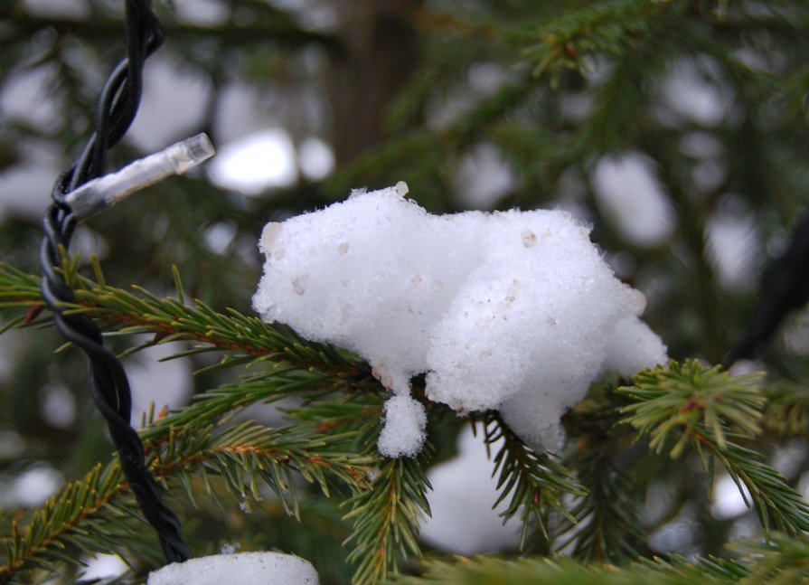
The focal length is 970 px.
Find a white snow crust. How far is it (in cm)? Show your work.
Location: (456, 309)
Edges: (268, 262), (665, 356)
Apparent span = sqrt((665 - 268)^2 + (356 - 262)^2) = 408 px
Physical span: about 8.7 cm
Distance = focal length * physical span / apparent span = 970 * 8.7 / 408 = 20.7 cm
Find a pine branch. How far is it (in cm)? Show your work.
Location: (528, 479)
Edges: (485, 415), (570, 522)
Apparent span = sqrt((570 - 485)^2 + (522 - 415)^2) = 137 px
Physical span: about 2.9 cm
Distance = focal length * physical span / apparent span = 970 * 2.9 / 137 = 20.5 cm
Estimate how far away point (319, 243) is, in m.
0.200
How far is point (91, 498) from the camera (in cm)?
21.9
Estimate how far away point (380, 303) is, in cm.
20.3
